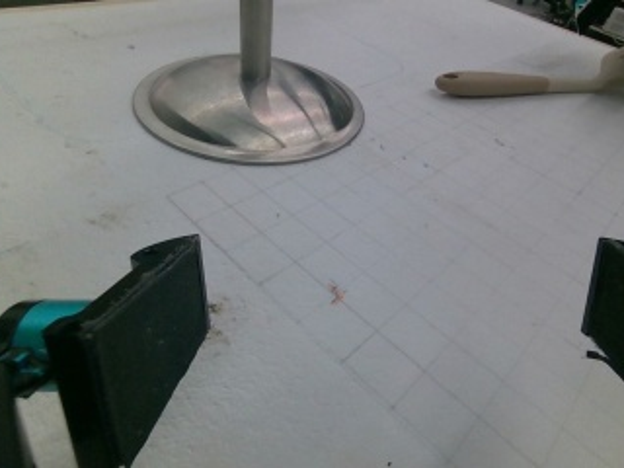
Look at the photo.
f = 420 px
Range to the spot at pixel x=379, y=312?
Options: 8 centimetres | 4 centimetres | 17 centimetres
17 centimetres
Tell which is farther away: the spot at pixel x=463, y=84 or the spot at pixel x=281, y=197.
Options: the spot at pixel x=281, y=197 | the spot at pixel x=463, y=84
the spot at pixel x=463, y=84
Given the spot at pixel x=301, y=194 and the spot at pixel x=160, y=71, return the one farther from the camera.
Options: the spot at pixel x=160, y=71 | the spot at pixel x=301, y=194
the spot at pixel x=160, y=71
Given 50 centimetres, is the spot at pixel x=53, y=205 nearer the camera than that?
Options: Yes | No
Yes
Is the spot at pixel x=330, y=63 at less than 20 centimetres from the camera?
Options: No | Yes
No
Taking depth into account, what's the distance between the spot at pixel x=330, y=63 and the spot at pixel x=379, y=312?
Options: 26 centimetres | 18 centimetres | 13 centimetres | 9 centimetres
26 centimetres
Find the real distance, not the image one, between the spot at pixel x=53, y=205 and the spot at pixel x=301, y=194.
Options: 11 centimetres | 7 centimetres | 29 centimetres | 18 centimetres
11 centimetres
